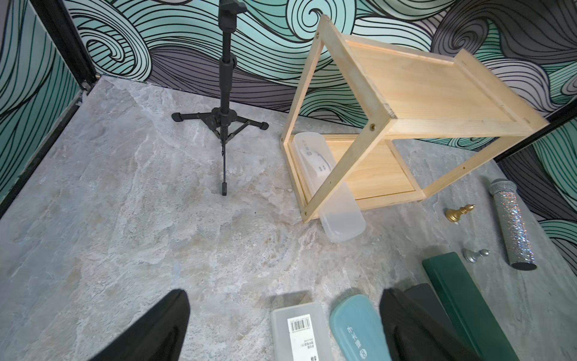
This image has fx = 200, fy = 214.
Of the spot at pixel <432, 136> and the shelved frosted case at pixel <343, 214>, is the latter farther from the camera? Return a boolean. true
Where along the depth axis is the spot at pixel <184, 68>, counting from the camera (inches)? 17.3
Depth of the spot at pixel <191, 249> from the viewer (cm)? 29.7
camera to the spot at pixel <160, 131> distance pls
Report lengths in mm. 381
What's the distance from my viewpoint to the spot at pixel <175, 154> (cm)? 36.5
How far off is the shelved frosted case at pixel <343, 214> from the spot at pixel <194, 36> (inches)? 16.7
